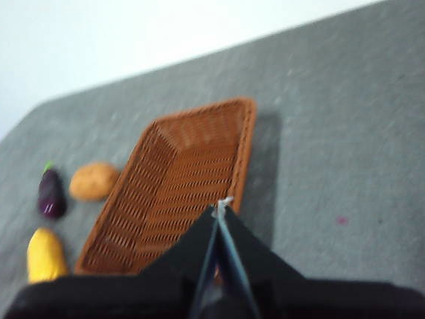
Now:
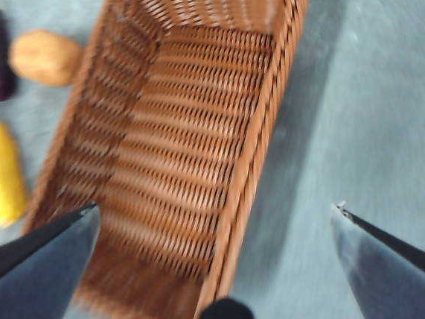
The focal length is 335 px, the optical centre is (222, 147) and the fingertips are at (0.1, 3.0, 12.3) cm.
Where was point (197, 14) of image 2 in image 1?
[196, 136]
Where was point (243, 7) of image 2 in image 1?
[222, 126]
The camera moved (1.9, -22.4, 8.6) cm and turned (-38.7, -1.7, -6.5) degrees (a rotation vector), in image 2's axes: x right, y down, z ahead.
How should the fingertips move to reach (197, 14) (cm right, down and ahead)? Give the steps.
Same point in image 1: (196, 136)
Lens distortion: small
Without the rotation = (196, 136) rotated by (38.7, 1.7, 6.5) degrees = (218, -143)
Disparity in y = -143 − 14 = -157 px
Pixels from centre = -143 − 147 = -290 px
Depth = (focal length × move down − pixels from centre × move ahead) / disparity = (335 × (-22.4) − (-290) × 8.6) / (-157) = (-7504 − (-2494)) / (-157) = -5010 / (-157) = 31.9 cm
Right of the camera = (x − centre x) × depth / focal length = (197 − 222) × 31.9 / 335 = -2.4 cm
Down from the camera = (y − centre y) × depth / focal length = (14 − 147) × 31.9 / 335 = -12.7 cm
From the fingertips = (right, down, depth) − fingertips = (-2.4, -12.7, 31.9) − (0.1, 3.0, 12.3) = (-2.5, -15.7, 19.6) cm
Would the fingertips close on that exact spot? no
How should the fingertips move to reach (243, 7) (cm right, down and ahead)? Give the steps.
Same point in image 1: (222, 126)
Lens distortion: small
Without the rotation = (222, 126) rotated by (38.7, 1.7, 6.5) degrees = (254, -156)
Disparity in y = -156 − 7 = -163 px
Pixels from centre = -156 − 147 = -303 px
Depth = (focal length × move down − pixels from centre × move ahead) / disparity = (335 × (-22.4) − (-303) × 8.6) / (-163) = (-7504 − (-2605.8)) / (-163) = -4898.2 / (-163) = 30.1 cm
Right of the camera = (x − centre x) × depth / focal length = (243 − 222) × 30.1 / 335 = 1.9 cm
Down from the camera = (y − centre y) × depth / focal length = (7 − 147) × 30.1 / 335 = -12.6 cm
From the fingertips = (right, down, depth) − fingertips = (1.9, -12.6, 30.1) − (0.1, 3.0, 12.3) = (1.8, -15.6, 17.8) cm
Would the fingertips close on that exact spot? no
